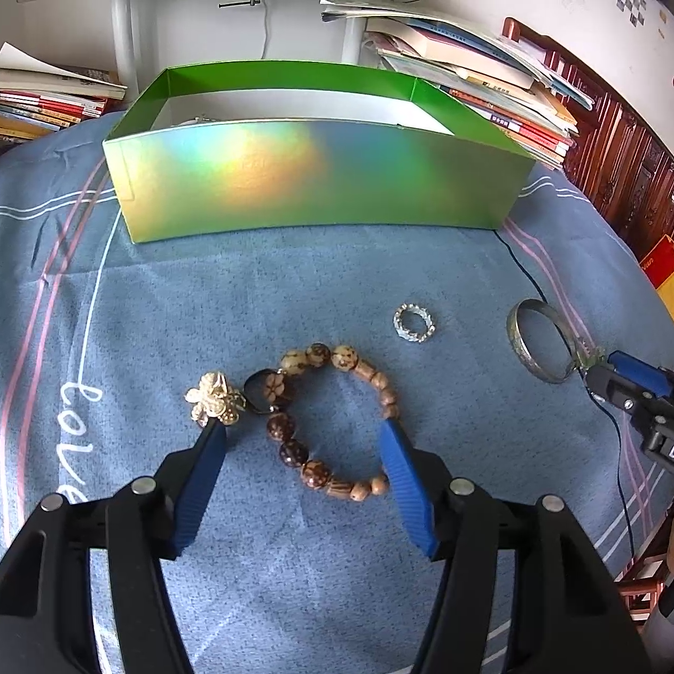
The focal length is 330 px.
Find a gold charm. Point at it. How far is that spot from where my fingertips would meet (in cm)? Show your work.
Where the fingertips would meet: pixel (300, 424), depth ≈ 13.1 cm
Gold charm: pixel (216, 399), depth ≈ 12.1 cm
Ahead = object depth - fingertip depth = 12.1 - 13.1 = -1.0 cm
Right of the fingertips ≈ -3.2 cm
Down from the fingertips ≈ -1.2 cm
Straight-line distance = sqrt(ahead^2 + right^2 + down^2) = sqrt((-1.0)^2 + (-3.2)^2 + (-1.2)^2) = 3.6 cm
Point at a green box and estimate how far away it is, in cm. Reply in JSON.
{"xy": [252, 143], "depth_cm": 14.1}
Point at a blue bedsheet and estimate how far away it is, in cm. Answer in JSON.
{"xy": [41, 348], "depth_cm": 13.7}
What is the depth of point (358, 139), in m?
0.148
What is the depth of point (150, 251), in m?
0.179
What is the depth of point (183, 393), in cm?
13.5
